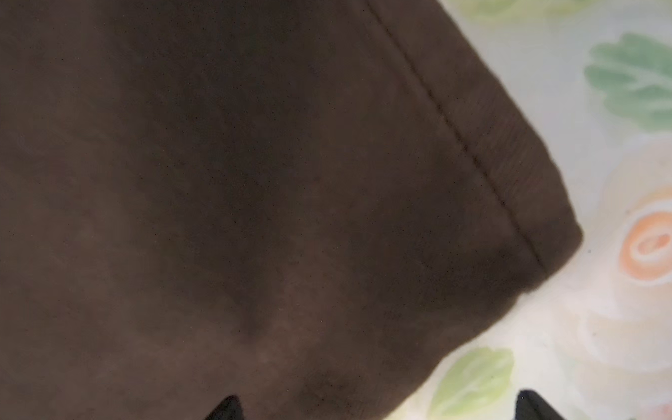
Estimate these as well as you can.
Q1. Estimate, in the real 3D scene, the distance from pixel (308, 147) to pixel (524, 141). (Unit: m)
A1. 0.063 meters

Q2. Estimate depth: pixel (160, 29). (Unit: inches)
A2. 4.0 inches

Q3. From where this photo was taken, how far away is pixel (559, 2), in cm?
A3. 8.4 centimeters

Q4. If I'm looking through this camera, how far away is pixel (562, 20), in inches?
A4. 3.3 inches

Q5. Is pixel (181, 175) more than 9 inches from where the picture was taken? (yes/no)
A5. no

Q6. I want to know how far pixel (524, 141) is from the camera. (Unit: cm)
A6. 9.2 centimeters

